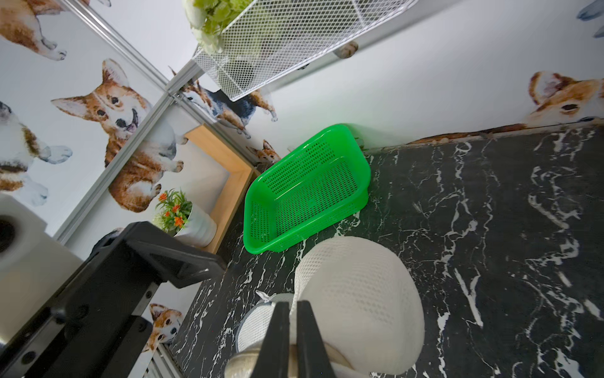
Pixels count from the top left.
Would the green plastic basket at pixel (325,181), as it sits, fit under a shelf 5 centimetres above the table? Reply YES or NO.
NO
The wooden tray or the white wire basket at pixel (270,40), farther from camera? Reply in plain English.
Comparing the wooden tray with the white wire basket at pixel (270,40), the object at greater depth is the wooden tray.
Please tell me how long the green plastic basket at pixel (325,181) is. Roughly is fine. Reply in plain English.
The real-world length of the green plastic basket at pixel (325,181) comes to approximately 38 centimetres.
